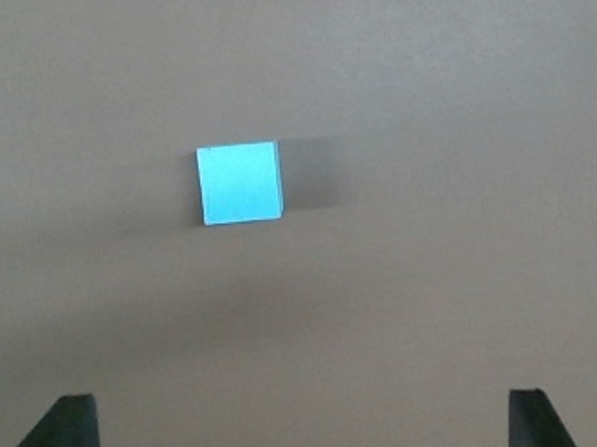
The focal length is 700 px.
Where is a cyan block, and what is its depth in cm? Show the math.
Location: (242, 190)
Edge pixels: (201, 187), (280, 179)
Apparent size = √((280 − 201)² + (187 − 179)²) = 79 px
Actual size ≈ 6.0 cm
Distance from the camera = focal length × actual size / apparent size = 700 × 6.0 / 79 = 53.2 cm
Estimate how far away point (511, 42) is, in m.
0.594
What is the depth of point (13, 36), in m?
0.579
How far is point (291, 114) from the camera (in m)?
0.591
